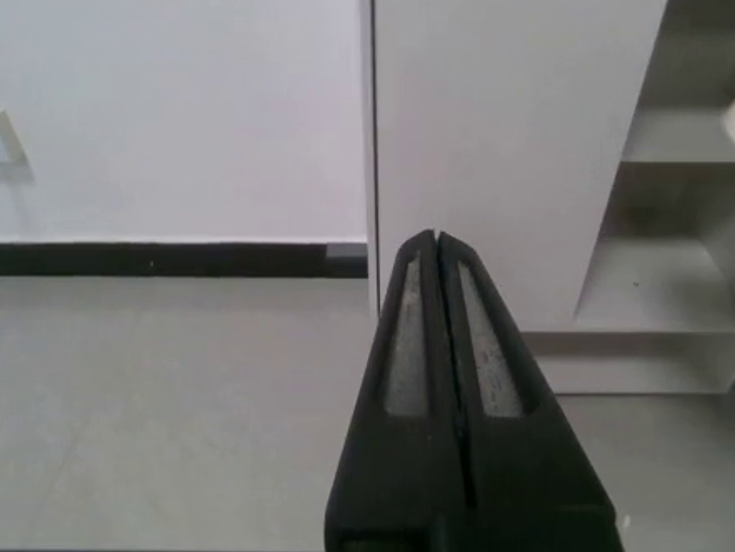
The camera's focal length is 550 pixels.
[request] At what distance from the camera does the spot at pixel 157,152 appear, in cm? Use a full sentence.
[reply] The spot at pixel 157,152 has a depth from the camera of 71.7 centimetres.
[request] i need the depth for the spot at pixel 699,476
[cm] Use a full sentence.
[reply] The distance from the camera to the spot at pixel 699,476 is 59.1 centimetres.
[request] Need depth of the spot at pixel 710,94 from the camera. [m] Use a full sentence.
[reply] Relative to the camera, the spot at pixel 710,94 sits at a depth of 0.612 metres.
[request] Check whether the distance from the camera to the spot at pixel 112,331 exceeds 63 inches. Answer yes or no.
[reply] no
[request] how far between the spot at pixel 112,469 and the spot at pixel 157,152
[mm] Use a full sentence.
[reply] The straight-line distance between the spot at pixel 112,469 and the spot at pixel 157,152 is 389 millimetres.
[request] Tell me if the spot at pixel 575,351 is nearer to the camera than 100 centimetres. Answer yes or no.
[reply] yes
